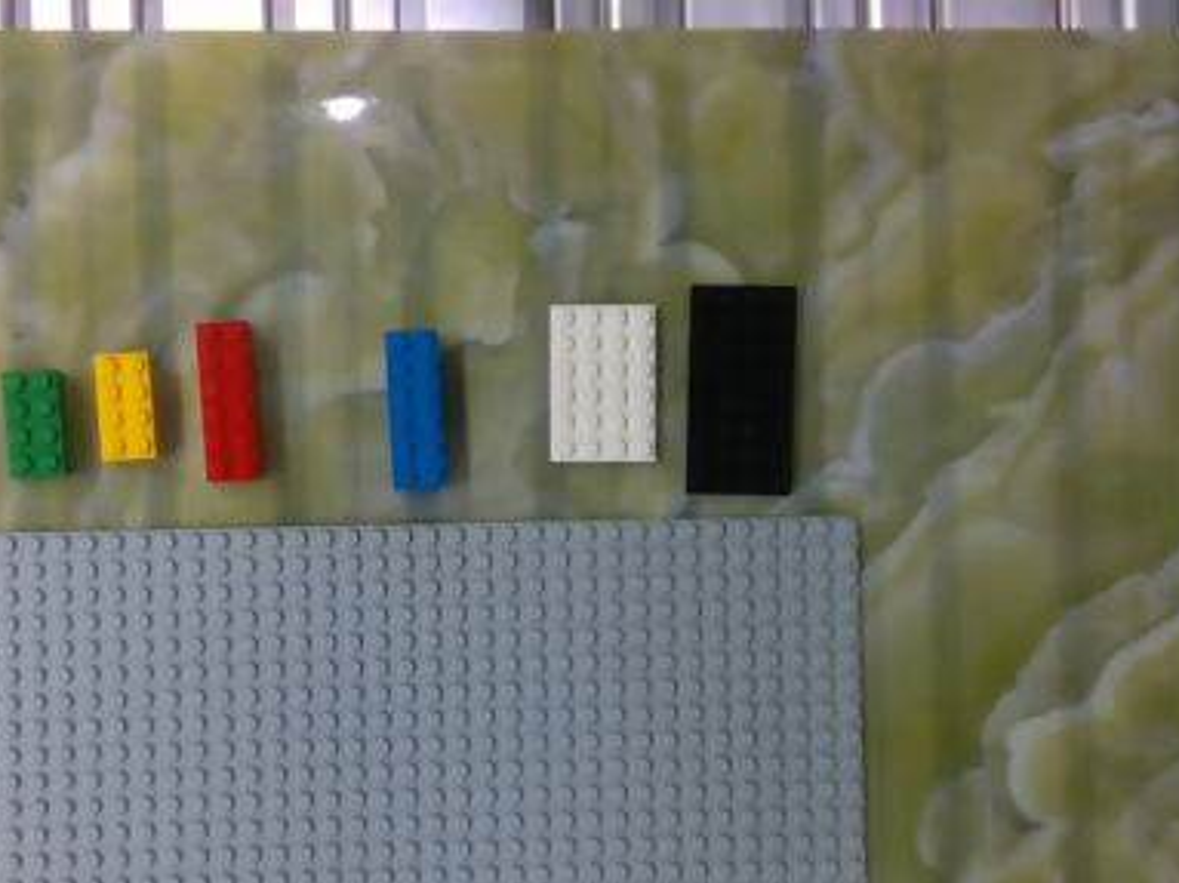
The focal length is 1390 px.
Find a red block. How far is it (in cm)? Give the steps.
Location: (229, 404)
Edges: (223, 325), (235, 478)
Apparent size = √((235 − 223)² + (478 − 325)²) = 153 px
True size ≈ 4.6 cm
Depth = focal length × true size / apparent size = 1390 × 4.6 / 153 = 41.8 cm
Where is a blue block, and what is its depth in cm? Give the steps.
Location: (414, 379)
Edges: (411, 330), (421, 486)
Apparent size = √((421 − 411)² + (486 − 330)²) = 156 px
True size ≈ 4.7 cm
Depth = focal length × true size / apparent size = 1390 × 4.7 / 156 = 41.9 cm
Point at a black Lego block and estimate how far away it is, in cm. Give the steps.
Location: (737, 444)
Edges: (740, 494), (745, 288)
Apparent size = √((745 − 740)² + (494 − 288)²) = 206 px
True size ≈ 6.3 cm
Depth = focal length × true size / apparent size = 1390 × 6.3 / 206 = 42.5 cm
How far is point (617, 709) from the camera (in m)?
0.423
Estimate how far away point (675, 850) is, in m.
0.422
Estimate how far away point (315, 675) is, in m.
0.422
